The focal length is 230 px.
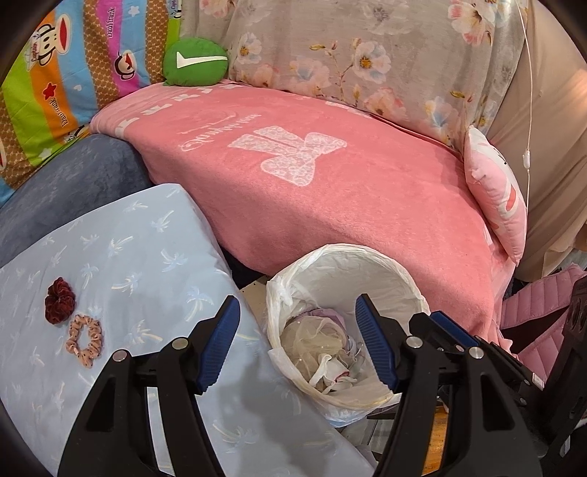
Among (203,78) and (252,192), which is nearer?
(252,192)

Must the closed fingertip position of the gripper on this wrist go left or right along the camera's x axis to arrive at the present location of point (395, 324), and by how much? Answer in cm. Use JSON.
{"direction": "right", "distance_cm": 4.2}

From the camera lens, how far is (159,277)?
0.281 m

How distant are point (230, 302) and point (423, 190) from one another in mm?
528

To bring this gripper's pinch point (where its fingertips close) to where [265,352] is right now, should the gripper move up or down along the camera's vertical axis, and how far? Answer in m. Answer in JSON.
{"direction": "down", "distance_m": 0.101}

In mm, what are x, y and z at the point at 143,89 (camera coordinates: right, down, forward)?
(-737, -715, 701)

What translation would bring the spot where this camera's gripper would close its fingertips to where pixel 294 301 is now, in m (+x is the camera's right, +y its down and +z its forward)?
(-0.008, 0.070, 0.245)

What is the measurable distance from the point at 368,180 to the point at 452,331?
15.30 inches

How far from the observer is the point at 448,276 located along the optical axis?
0.333m

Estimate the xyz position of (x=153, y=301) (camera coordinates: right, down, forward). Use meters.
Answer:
(-0.200, 0.085, 0.256)

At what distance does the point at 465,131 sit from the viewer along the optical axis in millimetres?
604

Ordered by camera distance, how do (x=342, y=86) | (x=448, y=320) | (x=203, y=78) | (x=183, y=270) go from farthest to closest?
(x=203, y=78), (x=342, y=86), (x=183, y=270), (x=448, y=320)

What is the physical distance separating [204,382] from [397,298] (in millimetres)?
359

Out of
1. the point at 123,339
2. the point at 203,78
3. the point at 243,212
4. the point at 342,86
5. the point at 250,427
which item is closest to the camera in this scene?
the point at 250,427

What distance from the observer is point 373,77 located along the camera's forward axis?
0.673m

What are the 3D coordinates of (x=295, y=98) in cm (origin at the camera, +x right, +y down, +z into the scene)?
(-1.3, -57.7, 79.6)

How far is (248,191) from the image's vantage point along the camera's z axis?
40.7 centimetres

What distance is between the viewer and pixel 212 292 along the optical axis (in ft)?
0.939

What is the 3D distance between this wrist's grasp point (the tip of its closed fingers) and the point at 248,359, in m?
0.161

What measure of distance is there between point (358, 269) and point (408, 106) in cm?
72.3

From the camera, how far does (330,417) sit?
0.761 ft

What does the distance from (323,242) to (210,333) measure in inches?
12.93

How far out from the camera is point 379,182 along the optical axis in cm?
46.9

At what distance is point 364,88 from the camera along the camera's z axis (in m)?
0.730

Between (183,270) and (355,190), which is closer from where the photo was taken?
(183,270)

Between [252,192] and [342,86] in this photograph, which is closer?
[252,192]

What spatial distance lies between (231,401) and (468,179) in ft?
2.330
